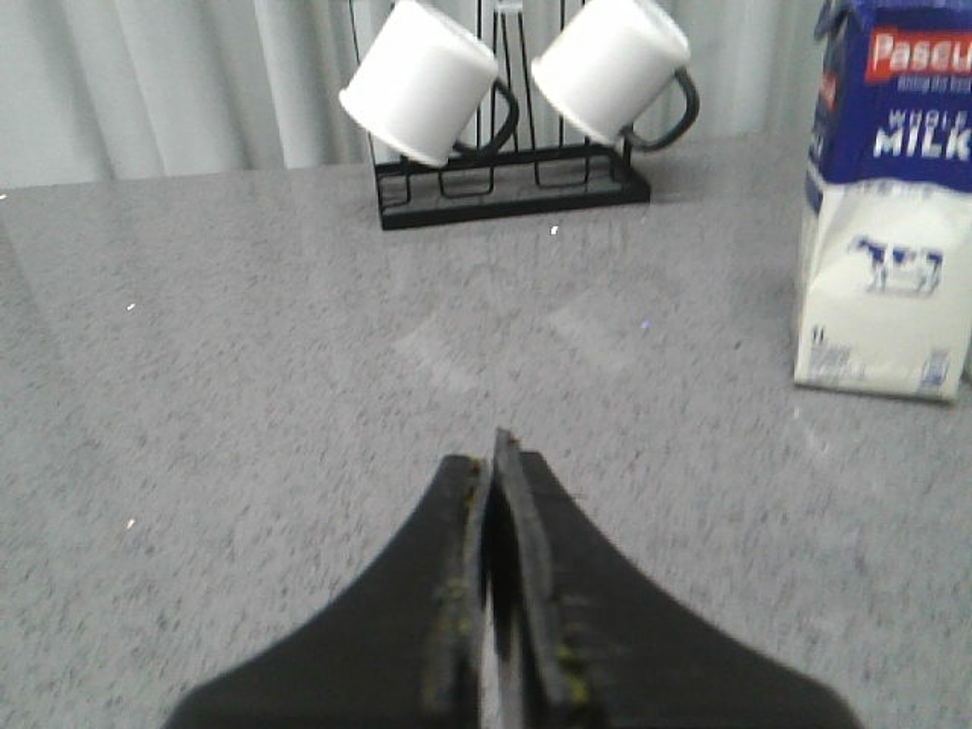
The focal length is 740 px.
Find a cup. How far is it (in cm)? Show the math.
Pixel: (416, 90)
Edges: (369, 49), (508, 139)
Span in the image = sqrt((508 - 369)^2 + (139 - 49)^2) = 166 px
Real span ≈ 12.5 cm
Distance = focal length * real span / span in the image = 740 * 12.5 / 166 = 55.7 cm
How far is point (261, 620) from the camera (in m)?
0.286
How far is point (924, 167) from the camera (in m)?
0.315
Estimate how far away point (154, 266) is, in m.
0.567
